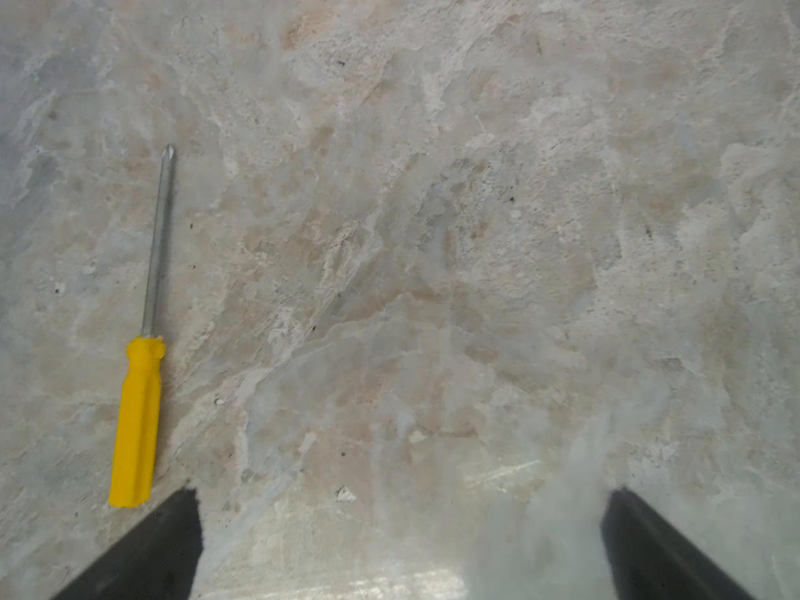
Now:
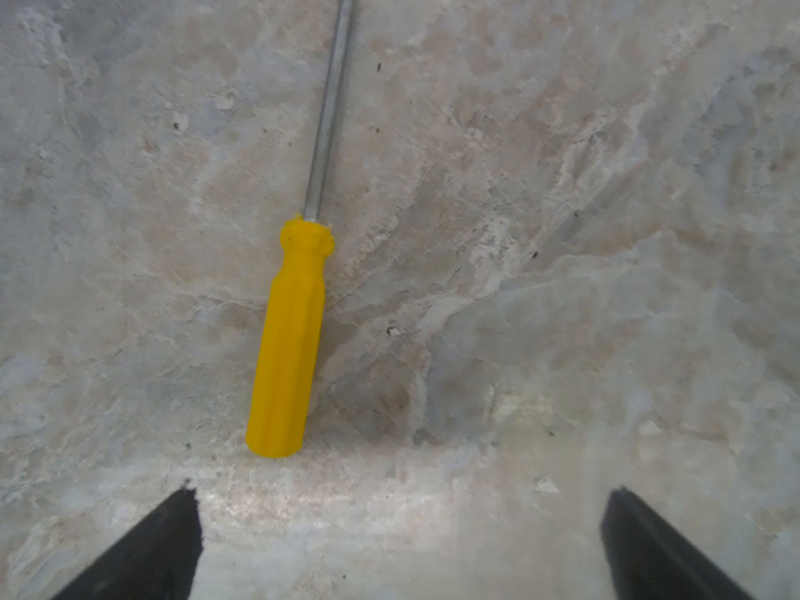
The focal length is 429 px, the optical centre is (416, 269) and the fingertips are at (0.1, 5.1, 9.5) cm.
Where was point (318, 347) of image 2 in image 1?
[159, 424]
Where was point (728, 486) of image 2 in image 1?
[485, 469]
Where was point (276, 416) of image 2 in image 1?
[124, 479]
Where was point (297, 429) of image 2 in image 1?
[142, 486]
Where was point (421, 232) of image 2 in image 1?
[231, 328]
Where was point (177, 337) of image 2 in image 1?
[64, 435]
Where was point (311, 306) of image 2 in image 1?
[146, 396]
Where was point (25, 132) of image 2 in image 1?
out of view
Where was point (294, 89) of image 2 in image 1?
[135, 251]
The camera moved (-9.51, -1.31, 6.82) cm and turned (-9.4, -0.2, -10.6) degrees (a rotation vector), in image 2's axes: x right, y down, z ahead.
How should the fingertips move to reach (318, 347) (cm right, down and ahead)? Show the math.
In image 1: (159, 424)
Lens distortion: small
Without the rotation = (159, 424) rotated by (9.4, 0.2, 10.6) degrees = (153, 301)
Disparity in x = 153 − 318 = -165 px
Pixels from centre = 153 − 416 = -263 px
Depth = (focal length × move right − pixels from centre × move ahead) ÷ disparity = (429 × (-9.51) − (-263) × 6.82) ÷ (-165) = (-4079.79 − (-1793.66)) ÷ (-165) = -2286.13 ÷ (-165) = 13.9 cm
Right of the camera ≈ -3.2 cm
Down from the camera ≈ 2.3 cm
Offset = (right, down, depth) − fingertips = (-3.2, 2.3, 13.9) − (0.1, 5.1, 9.5) = (-3.3, -2.8, 4.4) cm
Would closing now pinch that exact spot? no
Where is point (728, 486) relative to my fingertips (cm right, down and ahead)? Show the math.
In image 1: (485, 469)
Lens distortion: small
Without the rotation = (485, 469) rotated by (9.4, 0.2, 10.6) degrees = (453, 398)
Disparity in x = 453 − 728 = -275 px
Pixels from centre = 453 − 416 = 37 px
Depth = (focal length × move right − pixels from centre × move ahead) ÷ disparity = (429 × (-9.51) − 37 × 6.82) ÷ (-275) = (-4079.79 − 252.34) ÷ (-275) = -4332.13 ÷ (-275) = 15.8 cm
Right of the camera ≈ 11.6 cm
Down from the camera ≈ 7.4 cm
Offset = (right, down, depth) − fingertips = (11.6, 7.4, 15.8) − (0.1, 5.1, 9.5) = (11.5, 2.3, 6.3) cm
Would closing now pinch that exact spot? no
